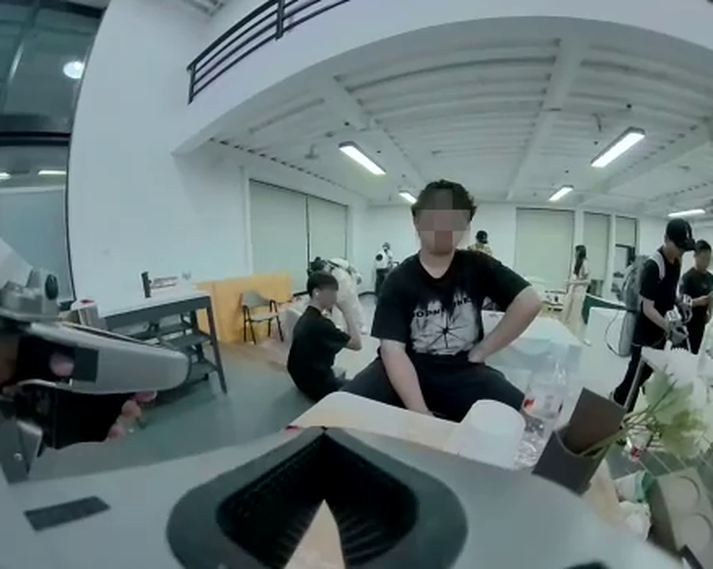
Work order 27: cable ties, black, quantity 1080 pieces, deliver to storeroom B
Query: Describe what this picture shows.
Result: A wide-angle view of a bright white room where a person in a black printed T-shirt sits by a table with bottles and a plant, while other people sit or stand in the background.
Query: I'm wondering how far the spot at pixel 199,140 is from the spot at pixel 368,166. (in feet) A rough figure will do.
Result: 7 ft.
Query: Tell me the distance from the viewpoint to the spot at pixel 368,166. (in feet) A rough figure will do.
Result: 11 ft.
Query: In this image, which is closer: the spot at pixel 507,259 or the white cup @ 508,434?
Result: The white cup @ 508,434.
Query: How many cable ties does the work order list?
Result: 1080 pieces
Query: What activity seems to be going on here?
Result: People working or waiting in a workshop-like room
